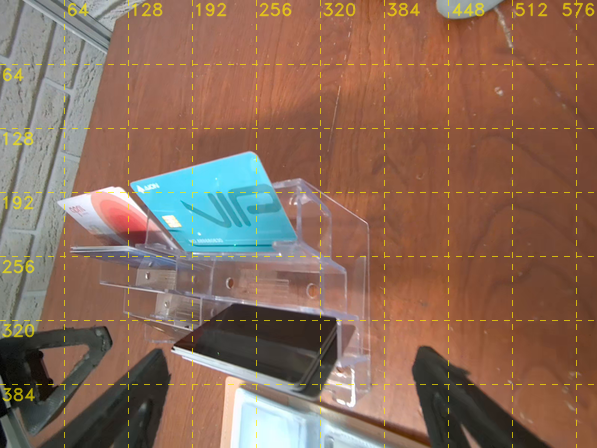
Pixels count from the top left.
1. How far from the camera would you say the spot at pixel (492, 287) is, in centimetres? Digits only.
14.1
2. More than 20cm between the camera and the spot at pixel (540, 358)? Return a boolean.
False
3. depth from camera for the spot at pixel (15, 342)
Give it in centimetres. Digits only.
17.6
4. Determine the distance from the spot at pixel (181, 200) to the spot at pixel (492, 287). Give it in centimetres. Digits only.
17.0
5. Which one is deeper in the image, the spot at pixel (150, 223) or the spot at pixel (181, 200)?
spot at pixel (150, 223)
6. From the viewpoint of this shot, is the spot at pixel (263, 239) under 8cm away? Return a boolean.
False
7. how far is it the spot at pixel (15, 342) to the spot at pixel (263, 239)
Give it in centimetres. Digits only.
20.9
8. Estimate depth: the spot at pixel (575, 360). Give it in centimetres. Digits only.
12.3
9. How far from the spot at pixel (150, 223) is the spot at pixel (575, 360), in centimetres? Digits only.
22.7
